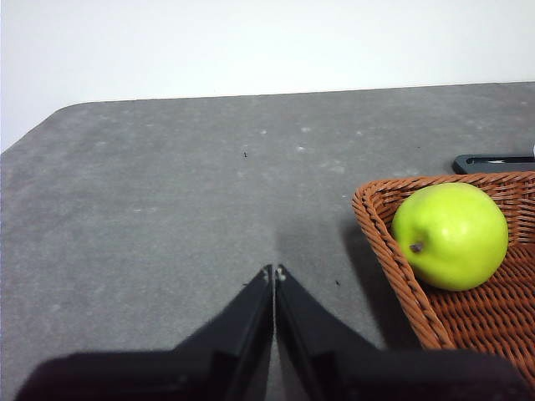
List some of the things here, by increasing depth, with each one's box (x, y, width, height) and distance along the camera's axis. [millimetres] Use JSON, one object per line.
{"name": "green apple", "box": [392, 183, 116, 108], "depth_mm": 234}
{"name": "brown wicker basket", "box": [352, 172, 183, 218], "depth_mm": 251}

